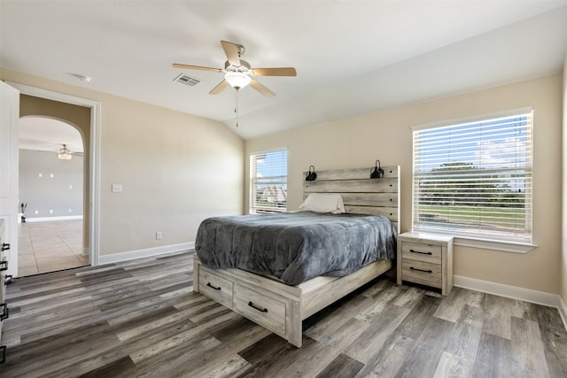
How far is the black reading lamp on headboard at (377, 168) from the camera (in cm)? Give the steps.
Edge pixels: (377, 159), (377, 178)
Physical size ≈ 26.6 cm
Apparent size = 178 − 159 = 19 px
Focal length ≈ 250 px
Distance = focal length × physical size / apparent size = 250 × 26.6 / 19 = 350.0 cm
